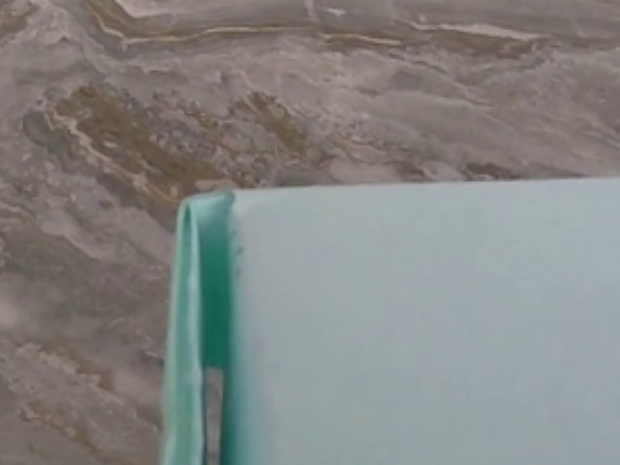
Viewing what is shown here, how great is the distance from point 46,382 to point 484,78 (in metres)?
0.237

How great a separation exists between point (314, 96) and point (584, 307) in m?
0.275

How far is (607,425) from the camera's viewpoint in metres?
0.081

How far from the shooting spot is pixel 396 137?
0.364m

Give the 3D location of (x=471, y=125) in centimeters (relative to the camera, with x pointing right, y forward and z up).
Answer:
(6.5, 38.2, 4.3)

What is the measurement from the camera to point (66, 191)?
296mm

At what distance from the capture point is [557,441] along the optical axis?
80mm

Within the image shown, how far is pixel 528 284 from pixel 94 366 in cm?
19.4

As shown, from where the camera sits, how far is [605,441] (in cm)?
8.0

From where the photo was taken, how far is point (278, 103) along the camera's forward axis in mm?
352

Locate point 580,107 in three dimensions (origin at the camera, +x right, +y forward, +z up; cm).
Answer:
(11.7, 41.2, 5.4)

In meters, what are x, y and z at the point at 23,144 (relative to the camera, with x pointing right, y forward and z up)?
(-0.098, 0.301, 0.030)

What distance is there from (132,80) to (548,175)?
173mm

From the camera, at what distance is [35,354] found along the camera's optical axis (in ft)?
0.855

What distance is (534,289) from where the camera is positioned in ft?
0.315

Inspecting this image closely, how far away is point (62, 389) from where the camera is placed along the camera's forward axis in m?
0.258

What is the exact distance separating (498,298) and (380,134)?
27.1 centimetres

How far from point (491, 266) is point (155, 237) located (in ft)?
0.695
